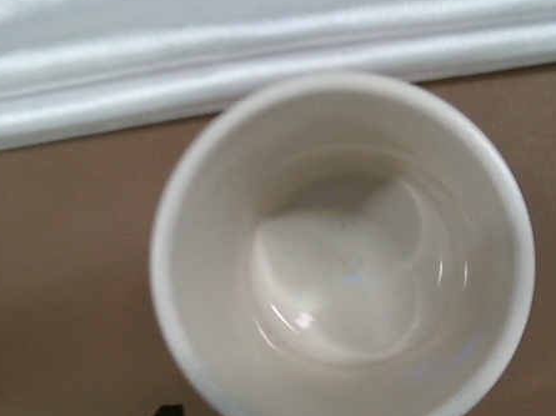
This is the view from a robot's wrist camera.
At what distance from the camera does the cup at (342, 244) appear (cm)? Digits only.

20.2

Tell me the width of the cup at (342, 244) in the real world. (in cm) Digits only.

11.2

